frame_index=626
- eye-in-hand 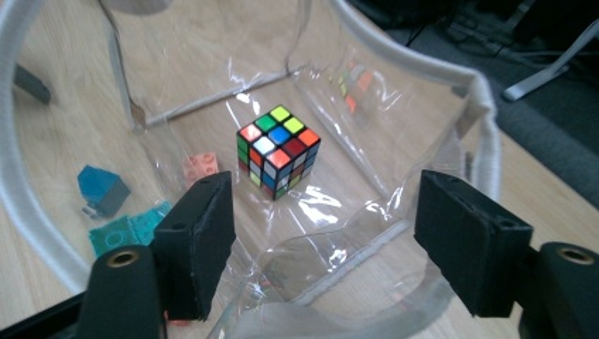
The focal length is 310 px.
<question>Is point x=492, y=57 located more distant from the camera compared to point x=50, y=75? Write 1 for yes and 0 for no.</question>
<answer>1</answer>
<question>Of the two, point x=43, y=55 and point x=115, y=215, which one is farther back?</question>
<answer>point x=43, y=55</answer>
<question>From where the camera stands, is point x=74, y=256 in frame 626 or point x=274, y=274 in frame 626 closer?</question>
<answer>point x=74, y=256 in frame 626</answer>
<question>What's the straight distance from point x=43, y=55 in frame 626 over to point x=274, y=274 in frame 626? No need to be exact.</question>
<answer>377 mm</answer>
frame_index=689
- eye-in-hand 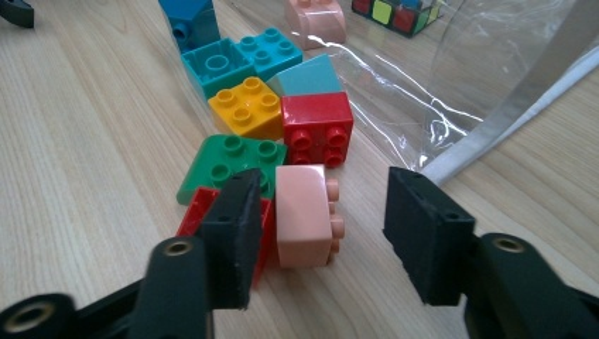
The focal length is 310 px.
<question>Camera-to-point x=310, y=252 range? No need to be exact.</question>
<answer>114 mm</answer>
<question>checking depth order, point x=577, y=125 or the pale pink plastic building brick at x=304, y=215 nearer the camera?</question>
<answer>the pale pink plastic building brick at x=304, y=215</answer>
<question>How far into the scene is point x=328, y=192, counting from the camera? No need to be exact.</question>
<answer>119 mm</answer>
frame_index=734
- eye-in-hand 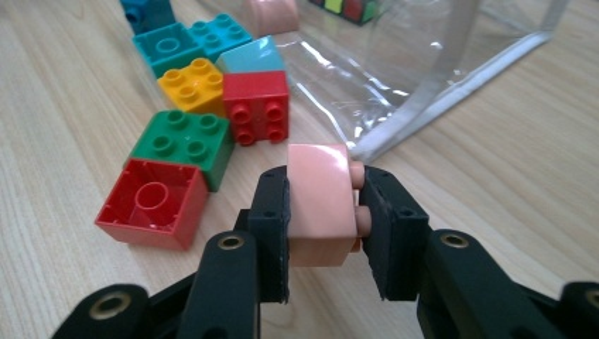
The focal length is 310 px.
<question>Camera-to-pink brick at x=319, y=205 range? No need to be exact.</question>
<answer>89 mm</answer>
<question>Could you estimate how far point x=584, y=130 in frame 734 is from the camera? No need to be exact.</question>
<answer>183 mm</answer>
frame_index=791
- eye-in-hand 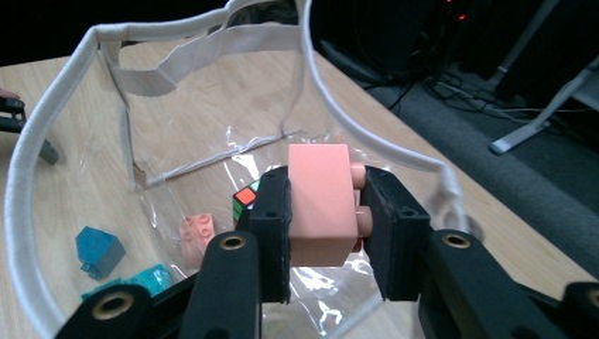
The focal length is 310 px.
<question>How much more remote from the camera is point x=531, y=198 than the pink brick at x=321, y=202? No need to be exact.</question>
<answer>1255 mm</answer>
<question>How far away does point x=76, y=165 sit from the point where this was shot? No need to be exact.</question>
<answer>353 mm</answer>
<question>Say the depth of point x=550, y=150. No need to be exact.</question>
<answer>1586 mm</answer>
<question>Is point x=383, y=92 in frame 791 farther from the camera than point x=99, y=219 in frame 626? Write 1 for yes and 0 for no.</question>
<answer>1</answer>
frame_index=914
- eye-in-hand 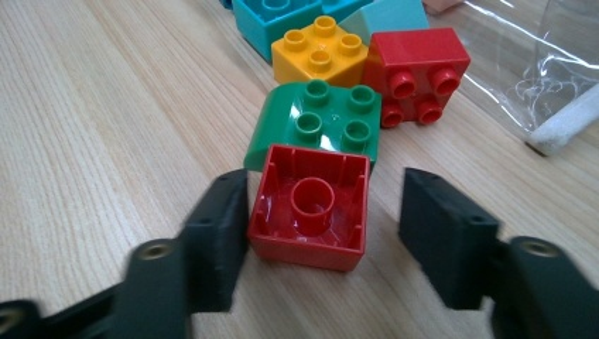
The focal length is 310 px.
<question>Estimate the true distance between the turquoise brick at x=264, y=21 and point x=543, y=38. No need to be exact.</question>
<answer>146 mm</answer>
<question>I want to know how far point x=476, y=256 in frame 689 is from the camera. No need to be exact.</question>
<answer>68 mm</answer>
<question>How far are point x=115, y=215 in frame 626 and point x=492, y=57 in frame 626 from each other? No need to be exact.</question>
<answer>1902 mm</answer>
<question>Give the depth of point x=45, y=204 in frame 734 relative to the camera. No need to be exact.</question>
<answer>144 mm</answer>
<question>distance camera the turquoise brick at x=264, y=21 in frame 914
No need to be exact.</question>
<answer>140 mm</answer>
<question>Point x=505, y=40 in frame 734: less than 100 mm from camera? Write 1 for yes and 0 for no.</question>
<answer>0</answer>
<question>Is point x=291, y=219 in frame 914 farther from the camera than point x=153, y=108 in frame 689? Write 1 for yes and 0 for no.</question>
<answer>0</answer>
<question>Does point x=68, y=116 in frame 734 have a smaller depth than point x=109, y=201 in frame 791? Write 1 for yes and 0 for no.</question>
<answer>1</answer>
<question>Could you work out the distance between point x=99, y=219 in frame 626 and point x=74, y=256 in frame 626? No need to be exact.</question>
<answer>200 mm</answer>
